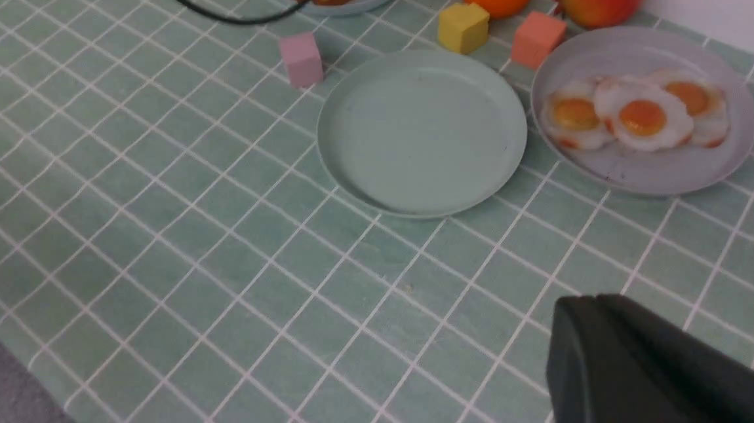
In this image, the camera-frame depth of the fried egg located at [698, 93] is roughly 531 millimeters.
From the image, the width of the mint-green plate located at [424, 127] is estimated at 185 millimeters.
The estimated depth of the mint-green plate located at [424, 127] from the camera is 550 millimeters.
